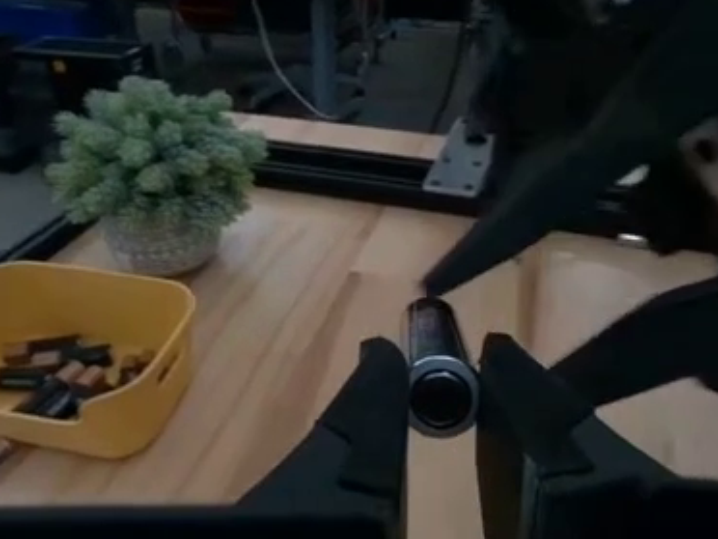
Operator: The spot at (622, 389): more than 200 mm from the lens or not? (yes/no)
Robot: no
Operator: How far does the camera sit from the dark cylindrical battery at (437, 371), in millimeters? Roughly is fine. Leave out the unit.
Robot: 94
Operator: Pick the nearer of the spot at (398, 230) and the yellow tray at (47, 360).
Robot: yellow tray at (47, 360)
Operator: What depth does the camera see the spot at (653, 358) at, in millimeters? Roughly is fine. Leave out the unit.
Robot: 115
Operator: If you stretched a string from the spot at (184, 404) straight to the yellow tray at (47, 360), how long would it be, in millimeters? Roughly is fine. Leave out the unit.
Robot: 96
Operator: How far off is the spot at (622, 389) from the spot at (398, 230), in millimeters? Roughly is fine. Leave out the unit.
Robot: 446
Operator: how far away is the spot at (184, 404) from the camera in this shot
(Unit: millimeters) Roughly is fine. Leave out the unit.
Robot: 382
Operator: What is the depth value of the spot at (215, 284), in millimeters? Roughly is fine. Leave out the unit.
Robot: 489
